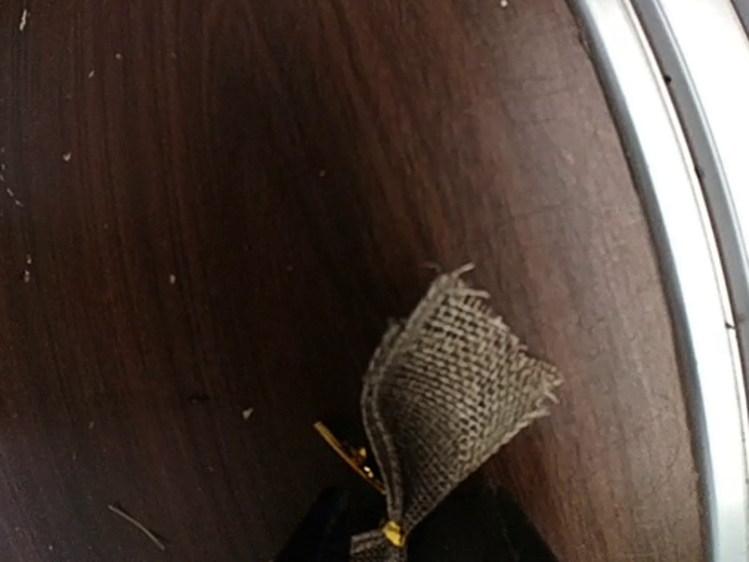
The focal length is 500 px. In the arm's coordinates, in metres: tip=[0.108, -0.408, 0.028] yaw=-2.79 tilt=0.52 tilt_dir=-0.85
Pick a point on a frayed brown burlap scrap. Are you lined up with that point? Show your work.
Frayed brown burlap scrap: pixel (452, 385)
Going straight down, the gripper lands at: (423, 498)
Gap right in the picture ≈ 0.006 m
Gap up in the picture ≈ 0.025 m
Picture right, in the arm's axes = (cos(yaw), sin(yaw)) = (cos(-2.79), sin(-2.79)) = (-0.939, -0.344)
Picture up, in the arm's axes = (-sin(yaw), cos(yaw)) = (0.344, -0.939)
Move = gap right × picture right + gap up × picture up = 0.006 × (-0.939, -0.344) + 0.025 × (0.344, -0.939) = (0.003, -0.026) m
Target = tip + move = (0.108, -0.408) + (0.003, -0.026) = (0.111, -0.434) m
Distance to move = √(0.003² + (-0.026)²) = 0.026 m
Lined up (within 0.02 m)? 0.026 ≥ 0.02, so no
